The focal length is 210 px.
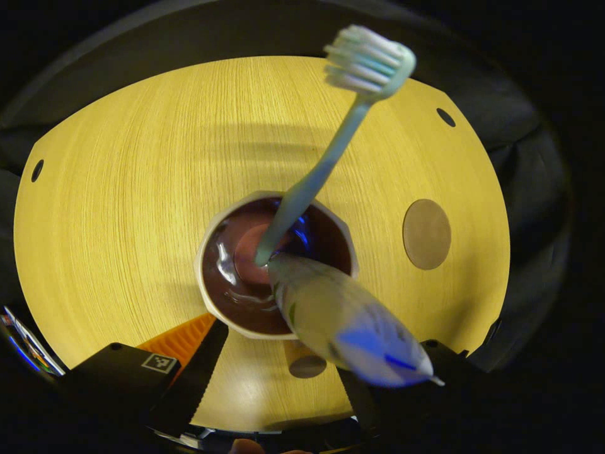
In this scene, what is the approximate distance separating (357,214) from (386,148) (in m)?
0.113

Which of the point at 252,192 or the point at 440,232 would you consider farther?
the point at 440,232

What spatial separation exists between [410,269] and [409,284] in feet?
0.071

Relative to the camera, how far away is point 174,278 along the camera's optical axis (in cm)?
16.5

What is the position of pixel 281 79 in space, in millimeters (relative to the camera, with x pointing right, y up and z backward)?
(-21, 237, -212)

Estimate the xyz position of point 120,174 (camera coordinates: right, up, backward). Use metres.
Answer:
(-0.213, 0.074, -0.159)

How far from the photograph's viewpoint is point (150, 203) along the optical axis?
0.167m

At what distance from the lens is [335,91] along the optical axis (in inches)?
8.95

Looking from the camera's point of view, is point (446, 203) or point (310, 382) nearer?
point (310, 382)

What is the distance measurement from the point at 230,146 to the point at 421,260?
273 mm

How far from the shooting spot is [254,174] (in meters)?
0.192

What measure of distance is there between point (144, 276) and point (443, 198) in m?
0.394

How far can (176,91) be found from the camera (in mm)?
183

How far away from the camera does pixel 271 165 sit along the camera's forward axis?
0.196 metres

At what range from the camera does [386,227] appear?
0.702 feet

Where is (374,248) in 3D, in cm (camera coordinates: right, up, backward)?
(7.8, -2.6, -20.8)

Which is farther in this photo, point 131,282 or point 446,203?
point 446,203

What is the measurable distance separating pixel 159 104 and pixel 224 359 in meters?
0.382

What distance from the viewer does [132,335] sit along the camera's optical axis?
0.460ft

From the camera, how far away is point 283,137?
0.202 meters

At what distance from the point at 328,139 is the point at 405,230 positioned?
15.0cm
